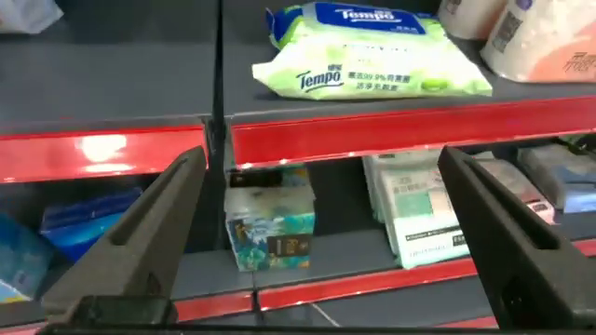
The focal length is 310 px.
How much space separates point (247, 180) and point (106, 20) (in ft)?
0.903

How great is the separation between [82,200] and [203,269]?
241 mm

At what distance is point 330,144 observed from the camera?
0.931 feet

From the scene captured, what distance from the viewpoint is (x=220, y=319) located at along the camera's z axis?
582 mm

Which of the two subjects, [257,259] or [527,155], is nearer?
[257,259]

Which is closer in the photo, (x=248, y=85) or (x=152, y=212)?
(x=152, y=212)

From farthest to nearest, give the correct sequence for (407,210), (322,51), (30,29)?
(407,210), (30,29), (322,51)

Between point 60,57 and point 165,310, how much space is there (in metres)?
0.356

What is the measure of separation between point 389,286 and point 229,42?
52.6 centimetres

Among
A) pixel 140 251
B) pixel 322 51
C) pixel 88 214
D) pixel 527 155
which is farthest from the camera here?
pixel 527 155

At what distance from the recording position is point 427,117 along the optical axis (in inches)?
11.57

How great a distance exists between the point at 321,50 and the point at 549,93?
9.49 inches

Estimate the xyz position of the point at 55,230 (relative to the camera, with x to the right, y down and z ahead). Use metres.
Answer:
(-0.374, 0.095, 0.476)

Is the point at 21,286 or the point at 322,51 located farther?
the point at 21,286

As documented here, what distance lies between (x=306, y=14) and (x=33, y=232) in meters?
0.612

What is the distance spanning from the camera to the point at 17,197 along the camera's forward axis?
0.540 meters

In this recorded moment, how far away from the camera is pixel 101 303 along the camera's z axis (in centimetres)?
6.3

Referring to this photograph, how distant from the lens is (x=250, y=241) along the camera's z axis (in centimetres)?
50.1

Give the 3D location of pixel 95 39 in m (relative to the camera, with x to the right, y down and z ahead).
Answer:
(-0.223, -0.143, 0.340)

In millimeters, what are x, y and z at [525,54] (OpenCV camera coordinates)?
(224, -112, 303)

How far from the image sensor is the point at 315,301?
0.590m

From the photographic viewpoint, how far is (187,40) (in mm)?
352

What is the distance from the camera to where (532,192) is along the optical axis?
2.305 feet
